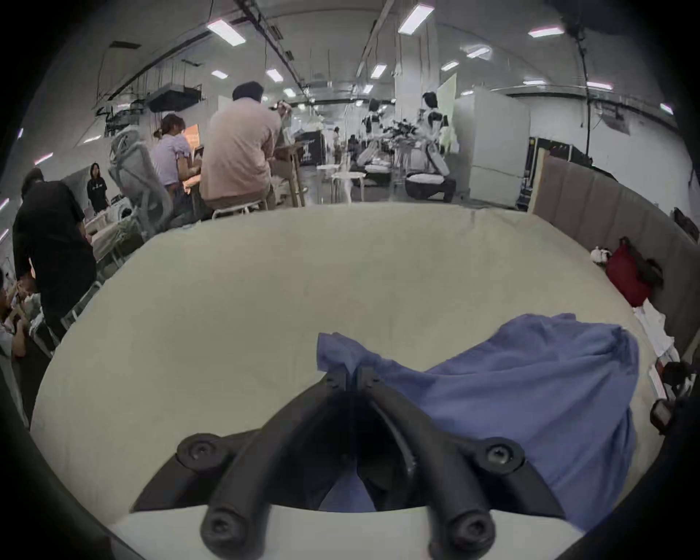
Determine the distance from the spot at pixel 372,100 to the spot at pixel 449,155. Measure in m. Digits only.
1.59

Given the spot at pixel 174,255 and the spot at pixel 382,198, return the one farther from the camera.
spot at pixel 382,198

Identify whichever of the spot at pixel 257,135 and the spot at pixel 459,141 lies farther from the camera.
spot at pixel 459,141

how far away is the spot at pixel 372,100 from the camera in this shot
Measure in m. Digits only.
2.57

Which object has the greater depth, the spot at pixel 449,155 or the spot at pixel 287,133?
spot at pixel 449,155

